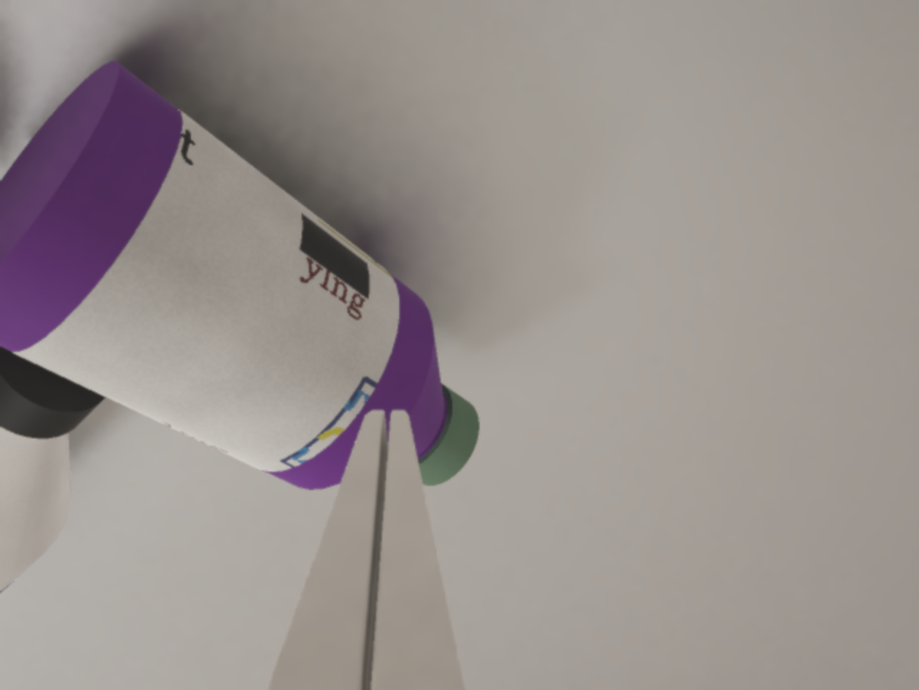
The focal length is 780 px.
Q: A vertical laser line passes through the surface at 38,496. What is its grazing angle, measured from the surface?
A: Roughly 34 degrees.
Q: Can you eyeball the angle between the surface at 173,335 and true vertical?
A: Roughly 73 degrees.
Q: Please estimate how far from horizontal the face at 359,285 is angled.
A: Roughly 80 degrees.
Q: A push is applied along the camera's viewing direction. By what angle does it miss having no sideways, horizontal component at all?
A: Roughly 46 degrees.
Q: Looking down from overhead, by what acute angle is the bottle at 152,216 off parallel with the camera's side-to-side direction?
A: Roughly 50 degrees.
